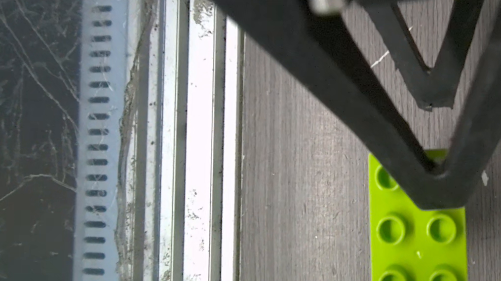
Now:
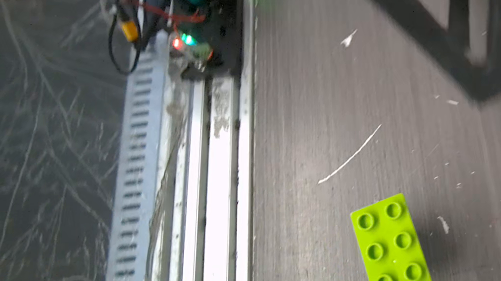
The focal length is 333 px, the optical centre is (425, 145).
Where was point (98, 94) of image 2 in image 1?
out of view
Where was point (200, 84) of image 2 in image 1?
out of view
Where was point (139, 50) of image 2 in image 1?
out of view
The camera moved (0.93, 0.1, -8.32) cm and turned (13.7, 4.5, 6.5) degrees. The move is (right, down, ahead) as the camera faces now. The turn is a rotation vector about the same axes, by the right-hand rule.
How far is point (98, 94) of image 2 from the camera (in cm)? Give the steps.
In image 1: out of view, so can't triangulate
Depth: about 34.8 cm
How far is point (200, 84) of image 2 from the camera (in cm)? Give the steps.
In image 1: out of view, so can't triangulate
Depth: about 34.6 cm
